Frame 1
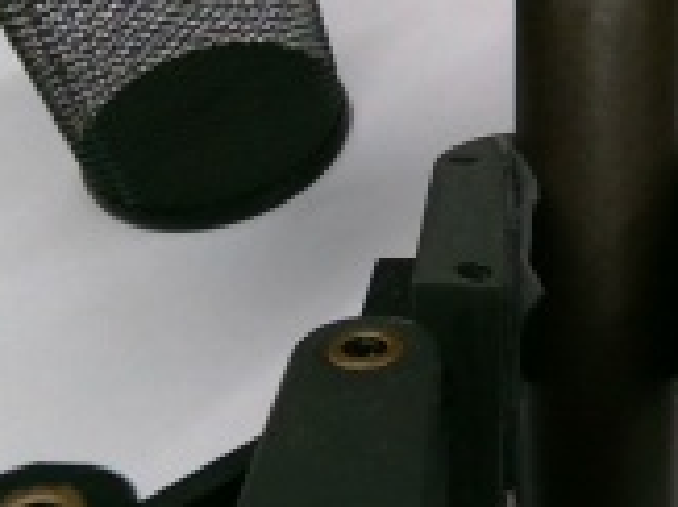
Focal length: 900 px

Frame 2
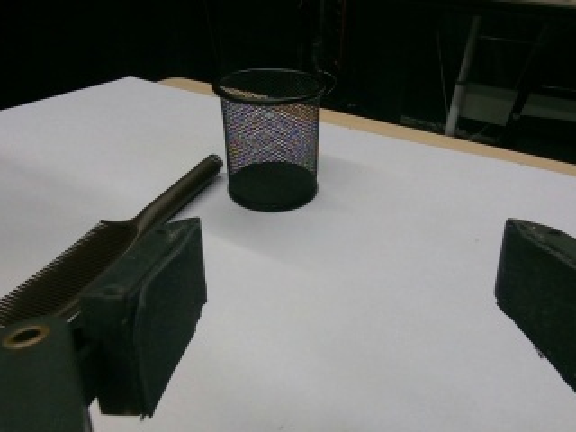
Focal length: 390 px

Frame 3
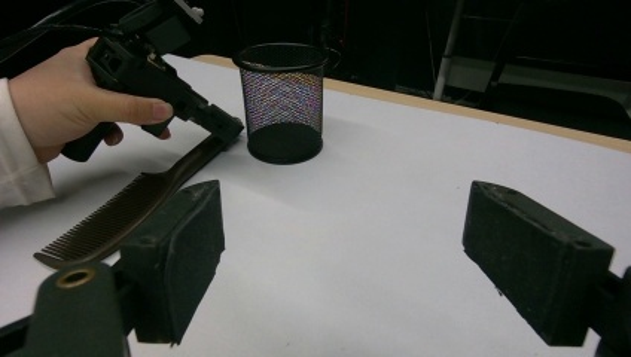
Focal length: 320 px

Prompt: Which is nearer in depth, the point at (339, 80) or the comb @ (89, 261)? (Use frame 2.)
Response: Closer: the comb @ (89, 261)

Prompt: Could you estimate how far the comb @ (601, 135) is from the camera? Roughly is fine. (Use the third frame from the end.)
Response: Roughly 8 centimeters.

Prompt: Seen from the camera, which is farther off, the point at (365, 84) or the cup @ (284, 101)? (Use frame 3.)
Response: The point at (365, 84) sits farther back.

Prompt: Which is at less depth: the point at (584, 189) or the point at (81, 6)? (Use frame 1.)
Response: The point at (584, 189), I think.

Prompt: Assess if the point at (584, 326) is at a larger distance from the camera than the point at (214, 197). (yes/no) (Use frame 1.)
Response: no

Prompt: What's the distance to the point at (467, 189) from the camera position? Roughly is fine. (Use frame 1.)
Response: The depth is 8 centimeters.

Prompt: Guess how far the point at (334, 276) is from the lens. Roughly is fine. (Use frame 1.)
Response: Looks like 25 centimeters.

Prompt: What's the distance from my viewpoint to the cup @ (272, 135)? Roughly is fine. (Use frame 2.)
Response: 30 centimeters.

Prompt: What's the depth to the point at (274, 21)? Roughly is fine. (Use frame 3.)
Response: That's 158 centimeters.

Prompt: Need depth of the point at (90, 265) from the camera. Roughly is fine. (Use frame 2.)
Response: I'd say 27 centimeters.

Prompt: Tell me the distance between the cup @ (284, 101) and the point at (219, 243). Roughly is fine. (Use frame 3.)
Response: Approximately 21 centimeters.

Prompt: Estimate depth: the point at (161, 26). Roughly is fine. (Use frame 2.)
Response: 145 centimeters from the camera.

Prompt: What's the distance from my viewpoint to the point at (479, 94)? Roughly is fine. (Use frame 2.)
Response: 151 centimeters or so.

